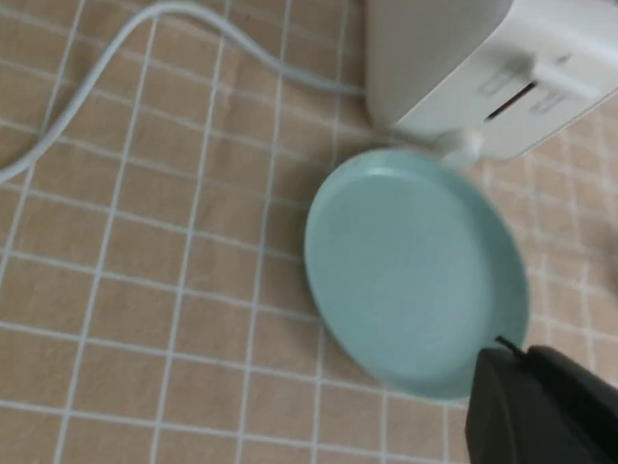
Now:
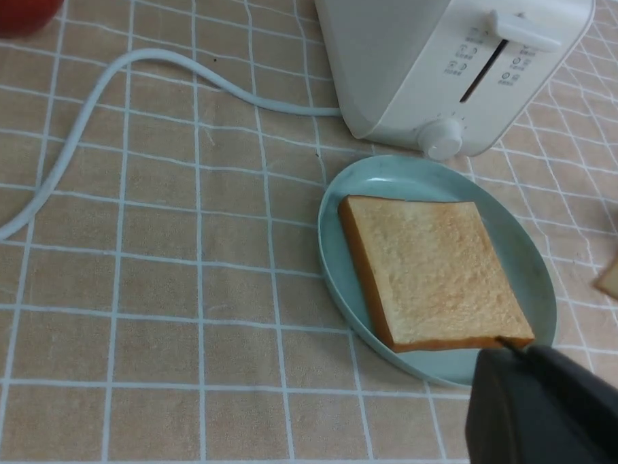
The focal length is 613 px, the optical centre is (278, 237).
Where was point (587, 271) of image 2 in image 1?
[575, 293]
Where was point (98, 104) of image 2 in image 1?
[119, 51]
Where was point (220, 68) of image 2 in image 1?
[251, 26]
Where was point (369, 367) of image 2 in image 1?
[332, 358]
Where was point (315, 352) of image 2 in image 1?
[284, 335]
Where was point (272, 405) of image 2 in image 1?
[232, 380]
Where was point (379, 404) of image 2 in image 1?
[334, 393]
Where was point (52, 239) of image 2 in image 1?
[49, 187]
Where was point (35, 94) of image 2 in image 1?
[56, 31]
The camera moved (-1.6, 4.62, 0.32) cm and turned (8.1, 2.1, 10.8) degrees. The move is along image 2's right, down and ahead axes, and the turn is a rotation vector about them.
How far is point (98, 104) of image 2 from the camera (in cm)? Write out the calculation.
In image 1: (119, 51)
Lens distortion: small
Without the rotation = (119, 51) rotated by (-8.1, -2.1, -10.8) degrees = (76, 174)
Parallax in y = 174 - 104 = 70 px
Pixels from centre = 174 - 237 = -63 px
Depth = (focal length × move down - pixels from centre × move ahead) / parallax = (613 × 4.62 - (-63) × 0.32) / 70 = (2832.06 - (-20.16)) / 70 = 2852.22 / 70 = 40.7 cm
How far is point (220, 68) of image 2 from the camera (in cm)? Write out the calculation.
In image 1: (251, 26)
Lens distortion: small
Without the rotation = (251, 26) rotated by (-8.1, -2.1, -10.8) degrees = (200, 128)
Parallax in y = 128 - 68 = 60 px
Pixels from centre = 128 - 237 = -109 px
Depth = (focal length × move down - pixels from centre × move ahead) / parallax = (613 × 4.62 - (-109) × 0.32) / 60 = (2832.06 - (-34.88)) / 60 = 2866.94 / 60 = 47.8 cm
